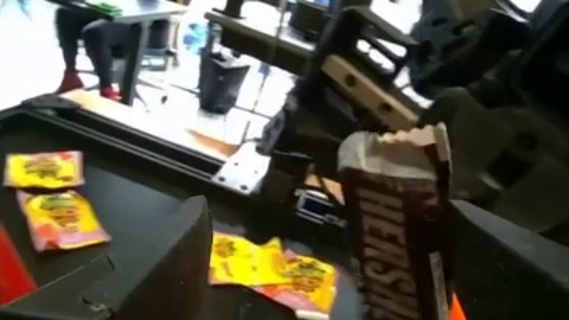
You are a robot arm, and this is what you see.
How much farther the point at (290, 297) is than the point at (566, 230) from the camera: 11.3 inches.
How much farther the point at (223, 214) is than the brown chocolate bar located at (394, 234) from the camera: 17.1 inches.
How much farther the point at (61, 199) is than the point at (440, 137) from the camera: 13.7 inches.
How much farther the point at (270, 52) is than the point at (298, 302) from the camera: 19.3 inches.
